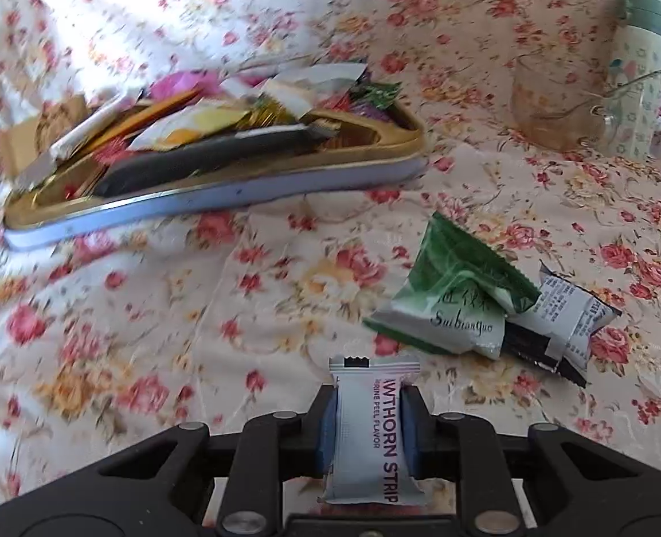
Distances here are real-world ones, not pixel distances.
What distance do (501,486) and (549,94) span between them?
402mm

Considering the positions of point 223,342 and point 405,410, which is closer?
point 405,410

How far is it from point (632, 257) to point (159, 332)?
0.970 feet

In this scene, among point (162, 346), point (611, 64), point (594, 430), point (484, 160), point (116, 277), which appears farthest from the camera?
point (611, 64)

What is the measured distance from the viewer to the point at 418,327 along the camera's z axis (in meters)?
0.185

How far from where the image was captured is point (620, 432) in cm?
15.1

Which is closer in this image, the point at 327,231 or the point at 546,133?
the point at 327,231

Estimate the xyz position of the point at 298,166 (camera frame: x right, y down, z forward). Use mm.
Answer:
(-20, -60, 247)

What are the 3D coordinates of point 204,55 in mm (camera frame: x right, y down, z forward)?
(-136, -223, 397)

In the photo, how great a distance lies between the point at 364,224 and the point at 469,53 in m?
0.281

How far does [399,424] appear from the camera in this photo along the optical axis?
12.4 centimetres

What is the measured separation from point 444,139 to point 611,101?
0.205 m

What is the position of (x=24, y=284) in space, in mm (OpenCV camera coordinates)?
(-191, 6, 215)

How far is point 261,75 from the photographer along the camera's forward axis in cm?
33.6

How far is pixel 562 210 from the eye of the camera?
10.94 inches

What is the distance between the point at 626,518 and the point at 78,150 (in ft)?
1.075

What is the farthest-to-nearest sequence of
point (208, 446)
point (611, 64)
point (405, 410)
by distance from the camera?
point (611, 64) → point (405, 410) → point (208, 446)

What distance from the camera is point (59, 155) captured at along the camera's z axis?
0.232 meters

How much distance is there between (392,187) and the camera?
10.69 inches

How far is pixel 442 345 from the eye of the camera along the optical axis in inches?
7.27

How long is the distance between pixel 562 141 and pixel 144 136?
0.356 m

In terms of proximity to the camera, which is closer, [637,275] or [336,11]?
[637,275]

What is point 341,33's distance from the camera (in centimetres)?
38.7
